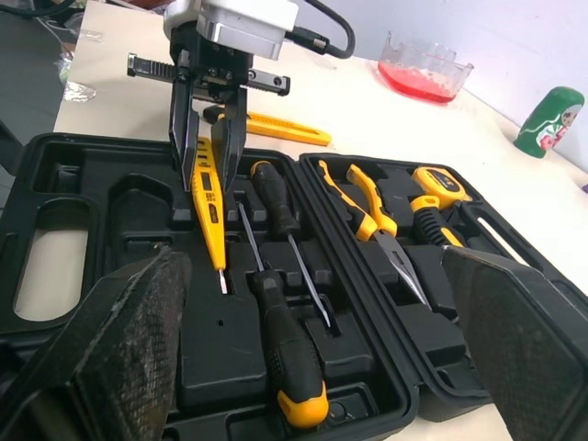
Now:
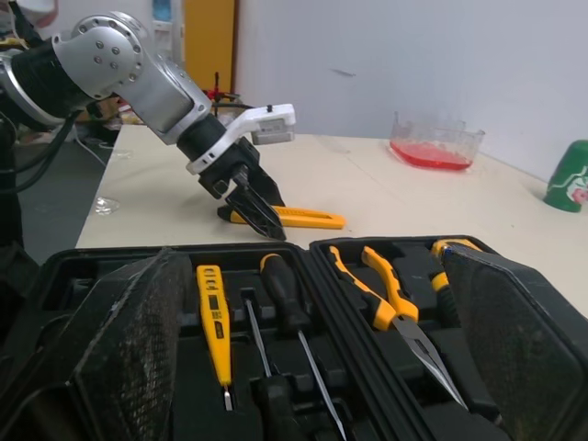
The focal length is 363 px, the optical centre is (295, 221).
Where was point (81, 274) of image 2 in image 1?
[66, 160]
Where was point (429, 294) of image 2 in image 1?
[408, 214]
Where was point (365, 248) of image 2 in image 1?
[351, 166]
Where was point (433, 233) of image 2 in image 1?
[414, 159]
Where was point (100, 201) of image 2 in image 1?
[74, 87]
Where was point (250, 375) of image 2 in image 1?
[245, 268]
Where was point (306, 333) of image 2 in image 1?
[295, 237]
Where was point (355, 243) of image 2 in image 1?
[342, 159]
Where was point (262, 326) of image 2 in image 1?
[254, 228]
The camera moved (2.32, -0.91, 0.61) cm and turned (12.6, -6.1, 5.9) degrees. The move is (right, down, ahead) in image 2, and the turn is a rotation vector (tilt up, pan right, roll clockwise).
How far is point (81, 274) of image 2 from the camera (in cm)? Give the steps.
Same point in image 1: (66, 160)
Lens distortion: small
Corrected for the turn = (66, 160) rotated by (-12.6, 6.1, -5.9) degrees = (117, 262)
Parallax in x = 117 − 81 = 36 px
Pixels from centre = 117 − 295 = -178 px
Depth = (focal length × move right − pixels from centre × move ahead) / parallax = (363 × 2.32 − (-178) × 0.61) / 36 = (842.16 − (-108.58)) / 36 = 950.74 / 36 = 26.4 cm
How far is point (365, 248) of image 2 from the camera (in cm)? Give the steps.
Same point in image 1: (351, 166)
Lens distortion: small
Corrected for the turn = (351, 166) rotated by (-12.6, 6.1, -5.9) degrees = (389, 238)
Parallax in x = 389 − 365 = 24 px
Pixels from centre = 389 − 295 = 94 px
Depth = (focal length × move right − pixels from centre × move ahead) / parallax = (363 × 2.32 − 94 × 0.61) / 24 = (842.16 − 57.34) / 24 = 784.82 / 24 = 32.7 cm
